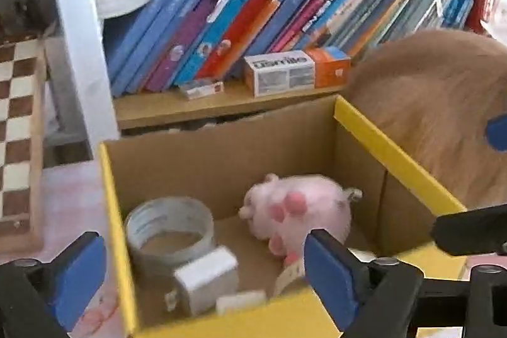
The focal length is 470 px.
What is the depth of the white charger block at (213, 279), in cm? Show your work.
Actual size ≈ 5.5 cm
Edge pixels: (177, 298), (237, 267)
Size in the image = √((237 - 177)² + (298 - 267)²) = 68 px
Depth = focal length · actual size / size in the image = 470 · 5.5 / 68 = 38.0 cm
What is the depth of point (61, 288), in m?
0.105
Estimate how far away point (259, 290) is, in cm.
39.0
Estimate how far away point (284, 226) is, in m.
0.391
